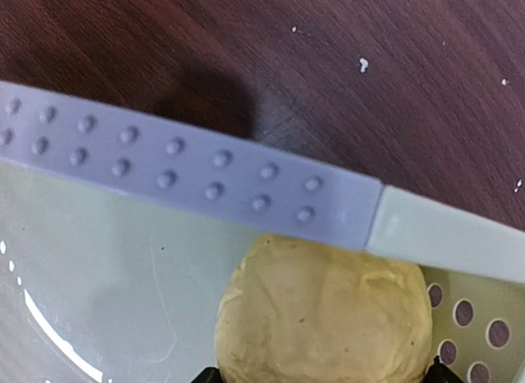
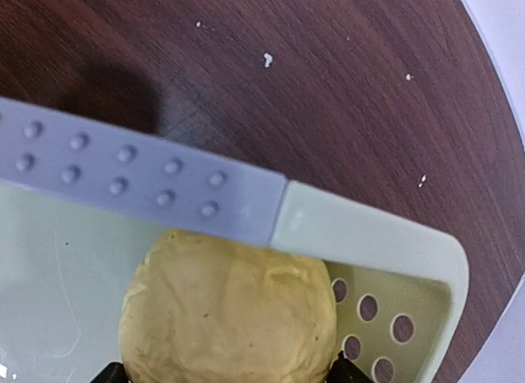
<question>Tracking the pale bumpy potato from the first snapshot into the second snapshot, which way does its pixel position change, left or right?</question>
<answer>left</answer>
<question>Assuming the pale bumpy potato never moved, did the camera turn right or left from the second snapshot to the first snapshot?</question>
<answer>left</answer>
